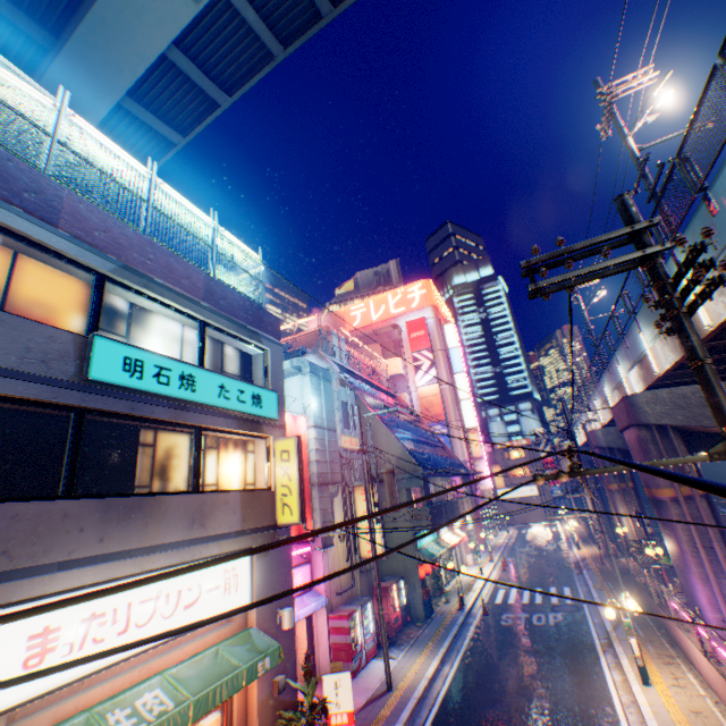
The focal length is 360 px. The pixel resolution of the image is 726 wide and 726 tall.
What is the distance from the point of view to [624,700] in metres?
10.6

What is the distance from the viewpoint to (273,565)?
33.1 feet

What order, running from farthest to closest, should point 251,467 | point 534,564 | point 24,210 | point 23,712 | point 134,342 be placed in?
point 534,564
point 251,467
point 134,342
point 24,210
point 23,712

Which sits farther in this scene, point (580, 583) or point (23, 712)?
point (580, 583)

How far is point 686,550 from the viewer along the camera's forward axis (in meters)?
15.0

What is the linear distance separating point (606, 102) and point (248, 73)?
49.4ft

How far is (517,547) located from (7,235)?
4344cm

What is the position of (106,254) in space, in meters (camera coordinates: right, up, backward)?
(-5.60, 2.36, -7.91)

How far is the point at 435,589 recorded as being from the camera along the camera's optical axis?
23328 millimetres

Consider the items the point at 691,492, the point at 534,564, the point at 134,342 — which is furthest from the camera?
the point at 534,564

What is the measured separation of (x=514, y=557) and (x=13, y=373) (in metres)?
37.0

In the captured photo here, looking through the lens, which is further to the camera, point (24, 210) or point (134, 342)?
point (134, 342)

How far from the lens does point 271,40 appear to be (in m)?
15.2

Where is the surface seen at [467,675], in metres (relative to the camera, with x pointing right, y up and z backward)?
(3.81, -11.34, -13.17)

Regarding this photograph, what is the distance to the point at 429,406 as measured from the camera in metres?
43.0

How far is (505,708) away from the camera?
10977 mm

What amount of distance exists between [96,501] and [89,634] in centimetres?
209

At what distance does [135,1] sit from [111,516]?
1668 cm

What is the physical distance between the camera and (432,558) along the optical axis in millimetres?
19922

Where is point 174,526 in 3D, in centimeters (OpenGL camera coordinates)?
(-403, -349, -774)

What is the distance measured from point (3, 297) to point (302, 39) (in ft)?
51.7

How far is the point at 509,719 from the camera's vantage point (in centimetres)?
1043

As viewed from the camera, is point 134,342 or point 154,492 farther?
point 134,342
